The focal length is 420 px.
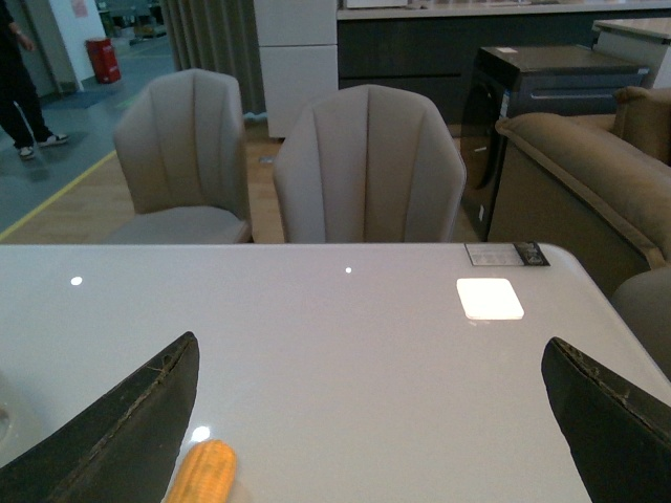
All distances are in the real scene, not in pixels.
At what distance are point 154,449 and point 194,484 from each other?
13.59 inches

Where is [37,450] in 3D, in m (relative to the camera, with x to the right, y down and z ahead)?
(-0.046, 0.030, 0.064)

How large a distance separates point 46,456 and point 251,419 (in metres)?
0.460

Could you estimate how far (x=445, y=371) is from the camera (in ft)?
1.822

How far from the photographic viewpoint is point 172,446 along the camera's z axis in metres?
0.086

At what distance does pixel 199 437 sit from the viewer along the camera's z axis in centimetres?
46.4

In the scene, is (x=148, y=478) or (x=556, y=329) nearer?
(x=148, y=478)

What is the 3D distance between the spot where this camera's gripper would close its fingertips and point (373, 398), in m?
0.449

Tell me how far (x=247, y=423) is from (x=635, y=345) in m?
0.542

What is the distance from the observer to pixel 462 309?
65.9 cm

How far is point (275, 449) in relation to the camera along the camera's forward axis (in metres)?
0.454

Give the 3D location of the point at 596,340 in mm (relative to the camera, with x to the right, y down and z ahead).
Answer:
(376, 121, 598)

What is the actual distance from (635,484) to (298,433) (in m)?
0.444

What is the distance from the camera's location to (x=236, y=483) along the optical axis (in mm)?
416

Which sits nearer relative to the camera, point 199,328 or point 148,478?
point 148,478

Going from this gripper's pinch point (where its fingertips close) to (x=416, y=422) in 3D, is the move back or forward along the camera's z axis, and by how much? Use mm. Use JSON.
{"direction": "forward", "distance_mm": 389}

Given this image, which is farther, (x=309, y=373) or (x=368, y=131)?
(x=368, y=131)

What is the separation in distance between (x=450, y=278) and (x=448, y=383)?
0.237 m

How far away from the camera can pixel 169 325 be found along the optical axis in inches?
25.22

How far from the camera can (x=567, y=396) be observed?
89 mm

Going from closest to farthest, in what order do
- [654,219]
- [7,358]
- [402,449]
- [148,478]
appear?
[148,478]
[402,449]
[7,358]
[654,219]

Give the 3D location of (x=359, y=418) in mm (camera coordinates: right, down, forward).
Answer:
(28, 193, 495)

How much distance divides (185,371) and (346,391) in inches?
18.35

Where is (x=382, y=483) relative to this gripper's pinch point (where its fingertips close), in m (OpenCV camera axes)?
(0.040, 0.212, 0.327)

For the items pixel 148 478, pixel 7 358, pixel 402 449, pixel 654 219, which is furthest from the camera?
pixel 654 219

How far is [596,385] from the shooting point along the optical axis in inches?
3.20

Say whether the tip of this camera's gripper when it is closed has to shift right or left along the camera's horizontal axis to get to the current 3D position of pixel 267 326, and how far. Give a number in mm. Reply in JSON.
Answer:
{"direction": "left", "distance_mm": 111}
